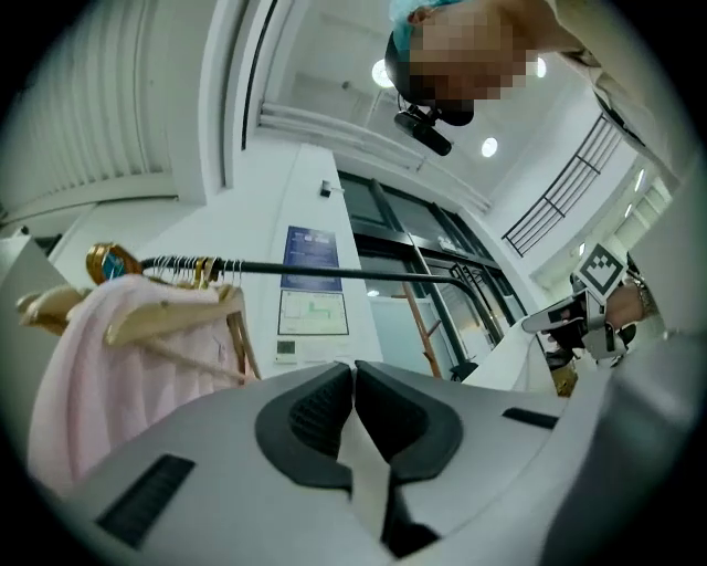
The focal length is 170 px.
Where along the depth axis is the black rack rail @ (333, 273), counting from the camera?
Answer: About 16 inches
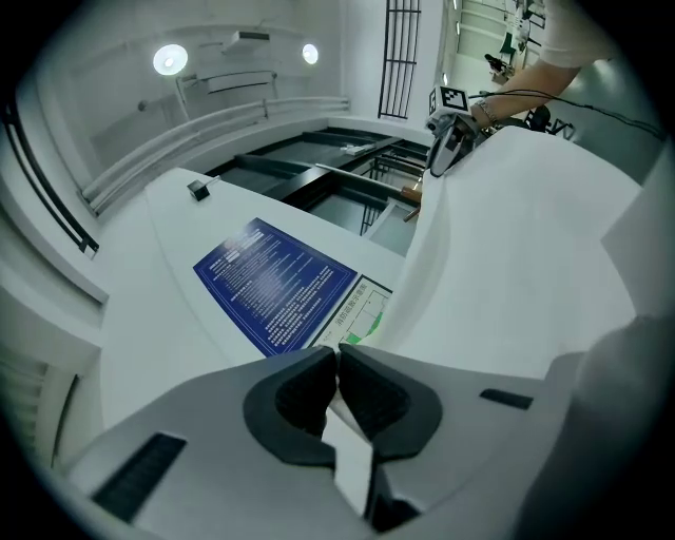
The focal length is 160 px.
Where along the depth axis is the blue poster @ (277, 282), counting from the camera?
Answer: About 16 inches
